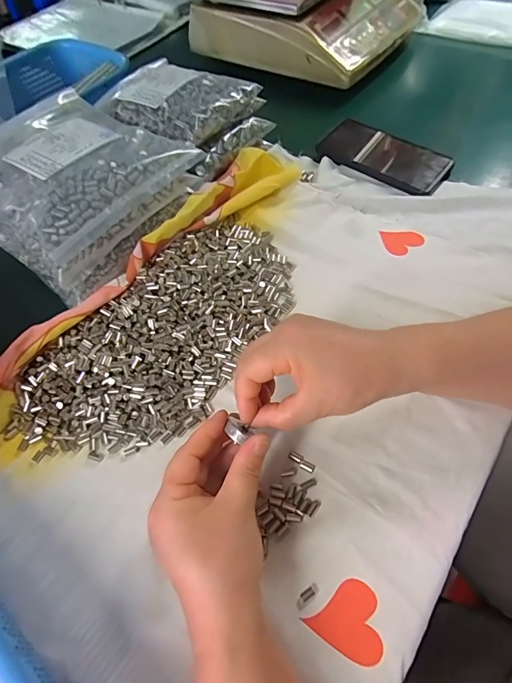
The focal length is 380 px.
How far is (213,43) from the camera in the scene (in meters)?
0.650

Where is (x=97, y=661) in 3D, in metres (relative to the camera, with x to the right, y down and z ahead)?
(-0.102, 0.205, 0.244)

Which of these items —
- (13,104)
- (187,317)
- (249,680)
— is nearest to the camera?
(249,680)

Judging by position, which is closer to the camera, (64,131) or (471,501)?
(471,501)

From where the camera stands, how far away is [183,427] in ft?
1.071

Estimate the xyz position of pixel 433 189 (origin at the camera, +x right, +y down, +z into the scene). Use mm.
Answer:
(209, -178, 448)

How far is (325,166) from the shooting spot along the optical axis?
1.642 feet

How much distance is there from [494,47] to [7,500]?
3.057 feet

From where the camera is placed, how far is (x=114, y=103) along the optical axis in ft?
1.504

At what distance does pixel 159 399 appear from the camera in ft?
1.101

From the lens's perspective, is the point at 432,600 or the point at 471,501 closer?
the point at 432,600

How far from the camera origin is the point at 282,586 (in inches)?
10.17

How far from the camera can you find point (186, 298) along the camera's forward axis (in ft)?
1.260

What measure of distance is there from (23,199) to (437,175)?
0.448 m

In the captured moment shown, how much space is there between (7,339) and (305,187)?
1.330 ft

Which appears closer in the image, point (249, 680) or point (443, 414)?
point (249, 680)

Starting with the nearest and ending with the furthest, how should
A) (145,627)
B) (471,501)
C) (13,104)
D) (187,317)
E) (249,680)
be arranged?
1. (249,680)
2. (145,627)
3. (471,501)
4. (187,317)
5. (13,104)

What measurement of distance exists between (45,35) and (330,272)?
2.928ft

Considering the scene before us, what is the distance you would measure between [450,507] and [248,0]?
0.719m

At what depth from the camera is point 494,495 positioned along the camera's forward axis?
0.406m

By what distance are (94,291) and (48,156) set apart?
0.439 feet

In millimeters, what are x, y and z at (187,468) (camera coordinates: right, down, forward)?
(-43, 80, 241)

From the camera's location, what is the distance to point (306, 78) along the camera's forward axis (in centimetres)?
60.6
